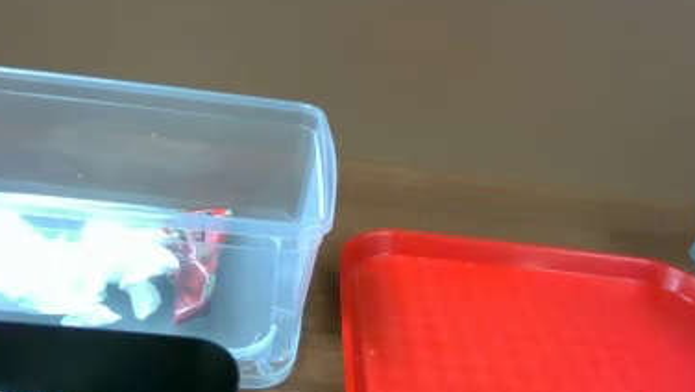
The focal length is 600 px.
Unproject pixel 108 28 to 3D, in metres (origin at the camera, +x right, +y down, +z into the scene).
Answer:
(-0.225, -0.157, 0.562)

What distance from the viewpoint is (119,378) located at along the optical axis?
0.295m

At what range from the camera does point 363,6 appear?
563mm

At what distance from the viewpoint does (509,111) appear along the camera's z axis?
24.23 inches

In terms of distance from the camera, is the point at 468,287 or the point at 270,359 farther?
the point at 468,287

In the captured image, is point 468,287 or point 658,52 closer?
point 468,287

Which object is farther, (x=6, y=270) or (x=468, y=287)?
(x=468, y=287)

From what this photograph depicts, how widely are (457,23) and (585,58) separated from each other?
5.19 inches

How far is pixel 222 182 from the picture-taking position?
0.464 metres

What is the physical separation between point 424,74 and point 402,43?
0.038 metres

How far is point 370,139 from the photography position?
0.623 m

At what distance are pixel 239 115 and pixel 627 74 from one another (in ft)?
1.300

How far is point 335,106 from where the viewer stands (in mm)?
605

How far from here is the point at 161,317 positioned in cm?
31.5

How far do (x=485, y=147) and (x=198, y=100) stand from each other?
1.053 ft

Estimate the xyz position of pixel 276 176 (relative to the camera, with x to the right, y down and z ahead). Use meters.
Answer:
(-0.055, -0.015, 0.462)

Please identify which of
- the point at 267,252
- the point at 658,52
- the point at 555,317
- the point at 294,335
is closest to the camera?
the point at 267,252

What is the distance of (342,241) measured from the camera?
479 mm

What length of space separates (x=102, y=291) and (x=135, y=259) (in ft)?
0.129

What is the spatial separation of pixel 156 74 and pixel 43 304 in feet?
1.052

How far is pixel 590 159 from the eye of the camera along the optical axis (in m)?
0.643

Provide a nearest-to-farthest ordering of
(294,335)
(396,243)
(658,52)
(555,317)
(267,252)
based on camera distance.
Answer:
1. (267,252)
2. (294,335)
3. (555,317)
4. (396,243)
5. (658,52)

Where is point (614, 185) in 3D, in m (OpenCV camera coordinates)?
(0.289, -0.011, 0.658)
